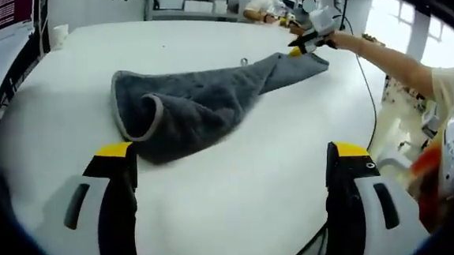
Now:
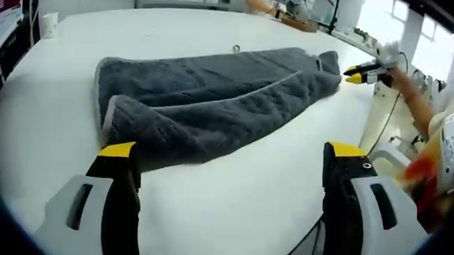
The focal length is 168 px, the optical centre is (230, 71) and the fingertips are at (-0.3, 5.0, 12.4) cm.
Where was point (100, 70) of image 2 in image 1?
[115, 84]
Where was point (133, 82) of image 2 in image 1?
[146, 96]
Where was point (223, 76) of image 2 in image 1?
[231, 91]
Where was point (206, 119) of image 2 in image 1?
[214, 128]
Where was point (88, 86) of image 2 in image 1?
[104, 98]
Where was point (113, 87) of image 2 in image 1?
[128, 100]
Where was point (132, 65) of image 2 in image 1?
[143, 80]
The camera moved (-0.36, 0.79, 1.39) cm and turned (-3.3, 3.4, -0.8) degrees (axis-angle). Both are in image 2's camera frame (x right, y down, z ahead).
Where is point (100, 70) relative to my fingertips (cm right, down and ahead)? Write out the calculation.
Match in image 1: (115, 84)
Lens distortion: too large to triangulate
Estimated depth ≈ 22.2 cm
Right of the camera ≈ -22.1 cm
Down from the camera ≈ -0.2 cm
Offset = (right, down, depth) - fingertips = (-22.1, -0.2, 22.2) - (-0.3, 5.0, 12.4) = (-21.8, -5.2, 9.8) cm
Between the fingers? no
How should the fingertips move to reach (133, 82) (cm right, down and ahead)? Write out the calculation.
Match in image 1: (146, 96)
Lens distortion: too large to triangulate
Estimated depth ≈ 23.6 cm
Right of the camera ≈ -15.7 cm
Down from the camera ≈ 1.7 cm
Offset = (right, down, depth) - fingertips = (-15.7, 1.7, 23.6) - (-0.3, 5.0, 12.4) = (-15.4, -3.3, 11.2) cm
Between the fingers? no
